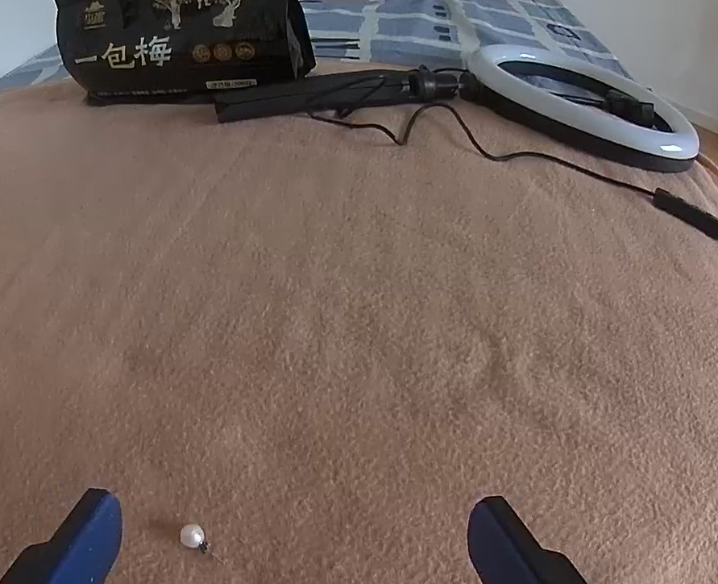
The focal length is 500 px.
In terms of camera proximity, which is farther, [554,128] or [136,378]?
[554,128]

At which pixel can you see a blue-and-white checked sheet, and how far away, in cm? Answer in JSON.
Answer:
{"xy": [448, 16], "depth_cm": 74.6}

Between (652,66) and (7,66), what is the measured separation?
1756 mm

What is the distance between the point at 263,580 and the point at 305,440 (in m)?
0.06

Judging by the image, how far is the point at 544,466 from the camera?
0.18 meters

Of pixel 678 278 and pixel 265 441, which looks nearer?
pixel 265 441

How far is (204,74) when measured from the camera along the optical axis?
0.39 metres

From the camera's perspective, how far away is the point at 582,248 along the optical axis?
0.942 feet

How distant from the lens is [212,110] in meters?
0.41

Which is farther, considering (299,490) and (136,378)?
(136,378)

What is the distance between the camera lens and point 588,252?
0.28 meters

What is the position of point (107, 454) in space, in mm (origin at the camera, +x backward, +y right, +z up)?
(-177, -103, -66)

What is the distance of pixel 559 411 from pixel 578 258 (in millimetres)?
114

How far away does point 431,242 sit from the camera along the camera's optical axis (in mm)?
282

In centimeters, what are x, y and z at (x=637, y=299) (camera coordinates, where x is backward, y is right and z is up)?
(-25.9, 16.4, 0.1)

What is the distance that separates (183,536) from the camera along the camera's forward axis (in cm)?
15.2

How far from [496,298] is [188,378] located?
156mm

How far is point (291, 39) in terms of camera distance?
36.9 cm
